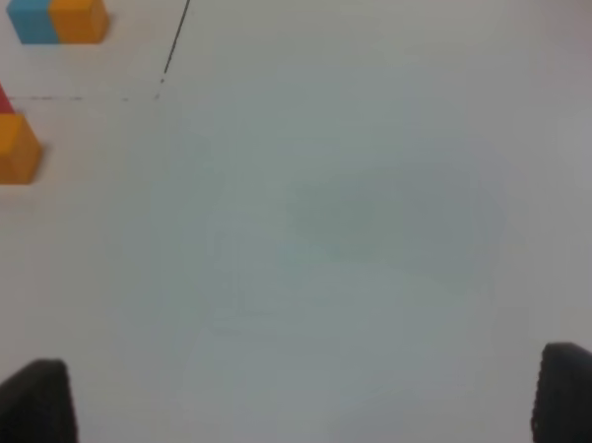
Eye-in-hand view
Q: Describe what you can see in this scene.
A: The view looks down at a mostly empty, pale grey surface with a thin dark line near the top. A few coloured blocks sit at the upper left, in blue and orange, with a bit of something red at the left edge. Two dark gripper fingers show at the bottom corners.
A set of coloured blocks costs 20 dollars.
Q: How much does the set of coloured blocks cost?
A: The set of coloured blocks costs 20 dollars.
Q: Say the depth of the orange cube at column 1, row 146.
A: 44.6 cm, roughly.
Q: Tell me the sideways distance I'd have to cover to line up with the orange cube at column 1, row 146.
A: 19.6 cm to the left, roughly.
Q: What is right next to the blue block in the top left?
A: An orange block is right next to the blue block.
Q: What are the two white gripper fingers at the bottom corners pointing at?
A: The fingers are black, not white.
